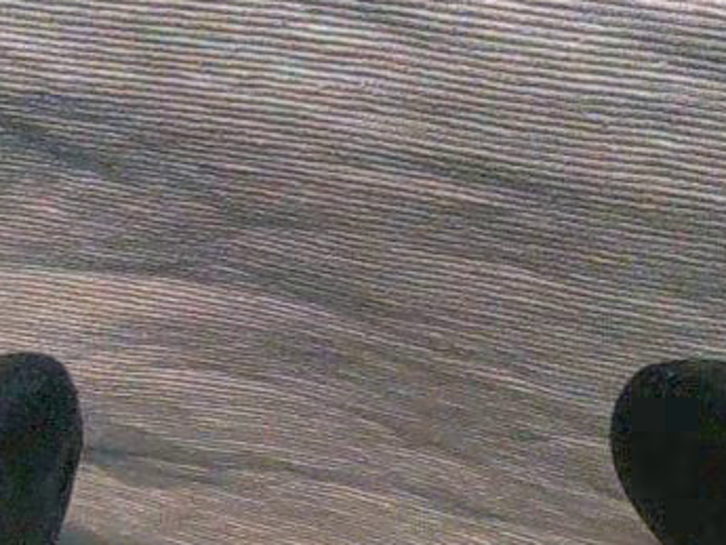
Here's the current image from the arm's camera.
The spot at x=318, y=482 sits 7.6 inches from the camera.
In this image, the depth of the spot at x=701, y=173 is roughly 5.4 inches.
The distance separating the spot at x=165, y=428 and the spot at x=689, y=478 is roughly 5.1 inches.
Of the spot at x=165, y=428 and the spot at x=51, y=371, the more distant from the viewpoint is the spot at x=165, y=428.
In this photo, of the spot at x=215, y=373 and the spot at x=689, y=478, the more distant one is the spot at x=215, y=373.
